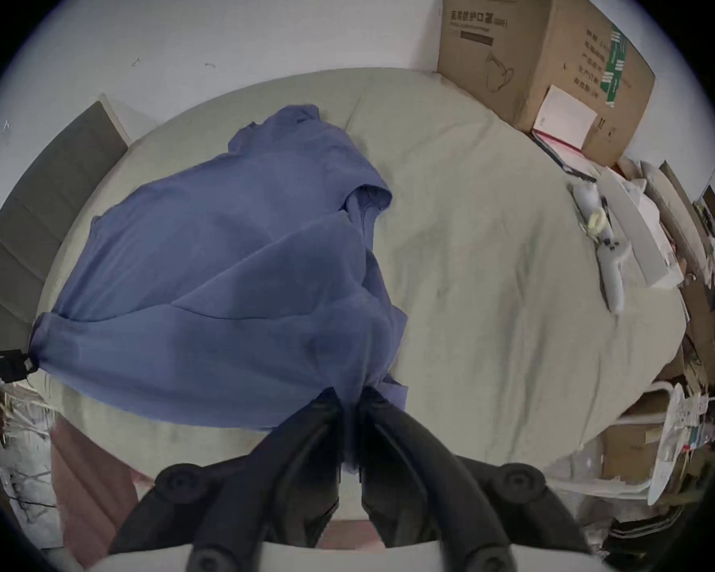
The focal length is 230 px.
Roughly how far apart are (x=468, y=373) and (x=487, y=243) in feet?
0.445

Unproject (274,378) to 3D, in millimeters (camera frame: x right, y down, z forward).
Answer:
(-60, 66, 149)

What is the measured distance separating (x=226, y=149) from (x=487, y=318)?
1.579 feet

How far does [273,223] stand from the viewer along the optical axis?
0.722 feet

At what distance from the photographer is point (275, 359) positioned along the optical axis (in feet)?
0.497

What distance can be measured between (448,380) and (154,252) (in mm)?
339

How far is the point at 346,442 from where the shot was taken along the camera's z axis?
8.3 cm

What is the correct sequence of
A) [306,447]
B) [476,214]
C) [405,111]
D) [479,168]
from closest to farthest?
[306,447]
[476,214]
[479,168]
[405,111]

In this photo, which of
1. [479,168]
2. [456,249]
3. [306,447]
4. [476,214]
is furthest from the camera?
[479,168]

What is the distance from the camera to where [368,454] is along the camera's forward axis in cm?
7.5

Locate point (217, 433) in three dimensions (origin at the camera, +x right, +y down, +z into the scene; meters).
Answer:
(-0.112, 0.118, 0.136)

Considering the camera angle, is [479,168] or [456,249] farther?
[479,168]

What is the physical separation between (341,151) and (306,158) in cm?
4.6

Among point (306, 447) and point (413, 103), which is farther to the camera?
point (413, 103)

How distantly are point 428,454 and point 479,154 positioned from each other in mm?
401

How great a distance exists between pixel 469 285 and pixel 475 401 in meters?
0.100

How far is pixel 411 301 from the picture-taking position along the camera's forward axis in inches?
7.37

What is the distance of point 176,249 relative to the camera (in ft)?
0.687

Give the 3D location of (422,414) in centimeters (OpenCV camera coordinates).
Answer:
(4.8, 9.3, 14.6)

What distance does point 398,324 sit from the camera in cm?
17.4

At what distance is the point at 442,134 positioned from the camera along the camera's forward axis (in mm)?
324

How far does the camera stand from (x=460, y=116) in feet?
1.236

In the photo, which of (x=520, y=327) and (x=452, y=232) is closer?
(x=520, y=327)
